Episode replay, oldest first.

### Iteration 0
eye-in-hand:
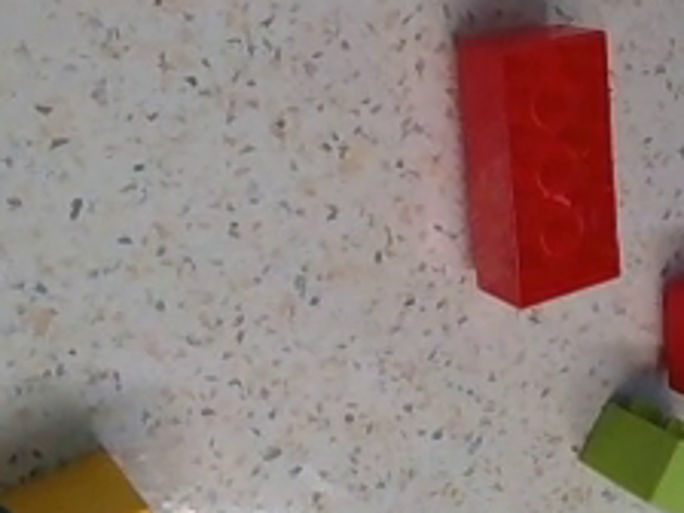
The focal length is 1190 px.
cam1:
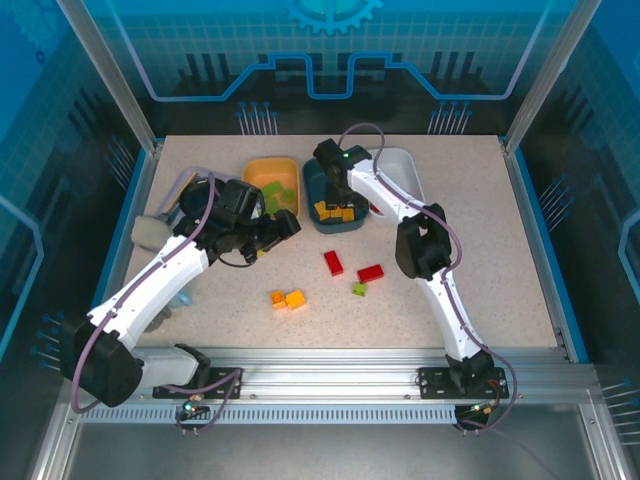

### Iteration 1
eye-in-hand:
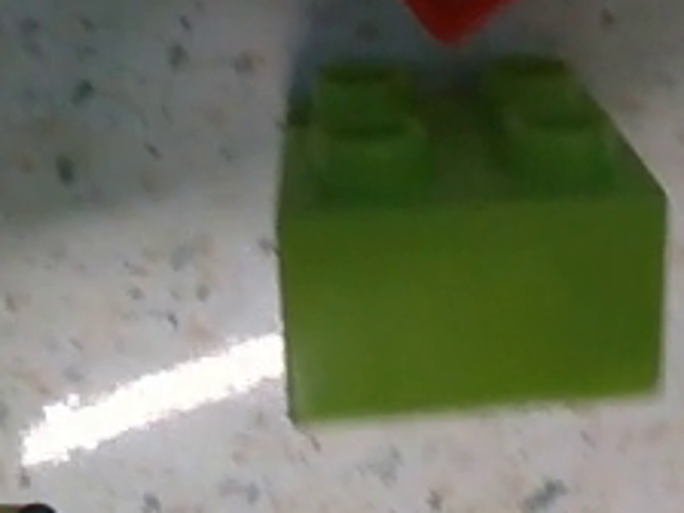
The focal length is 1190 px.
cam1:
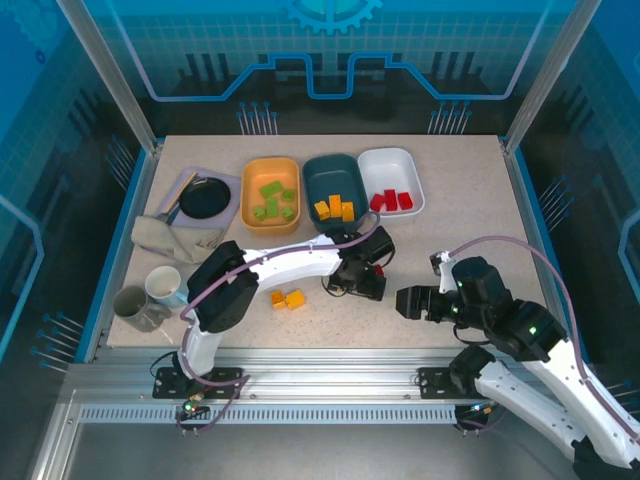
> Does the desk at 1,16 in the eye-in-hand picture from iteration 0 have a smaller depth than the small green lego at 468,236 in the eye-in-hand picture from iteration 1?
no
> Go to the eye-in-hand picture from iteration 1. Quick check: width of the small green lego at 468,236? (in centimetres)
3 centimetres
